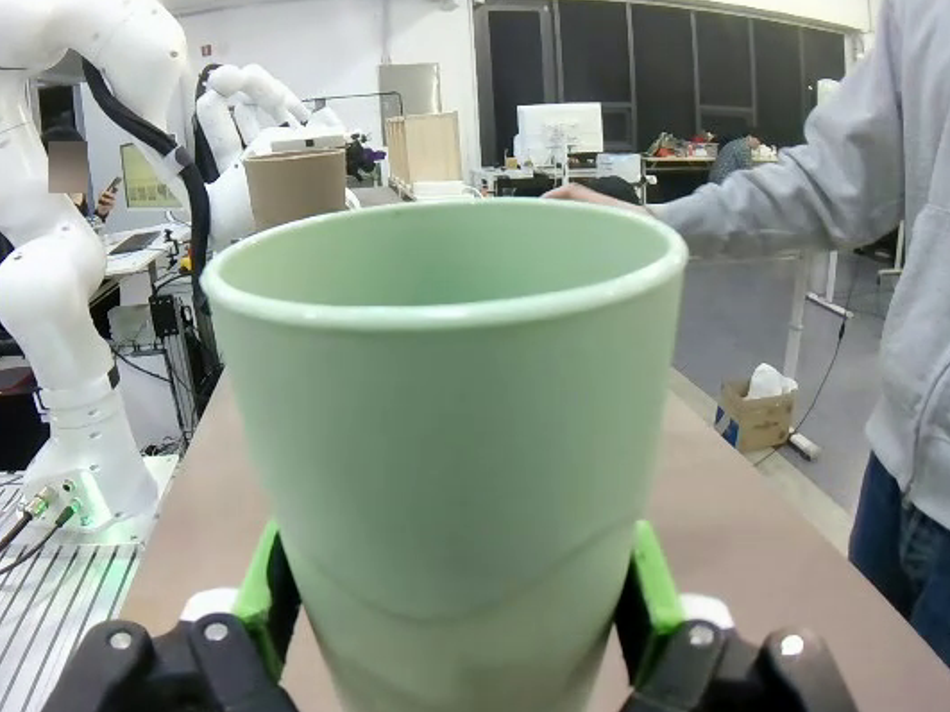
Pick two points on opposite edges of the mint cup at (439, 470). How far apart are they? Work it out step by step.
Real size ≈ 6.2 cm
Edge pixels: (256, 467), (652, 474)
Size in pixels = √((652 - 256)² + (474 - 467)²) = 396 px
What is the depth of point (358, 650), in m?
0.10
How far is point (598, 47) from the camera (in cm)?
583.0
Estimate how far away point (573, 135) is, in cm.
508.3
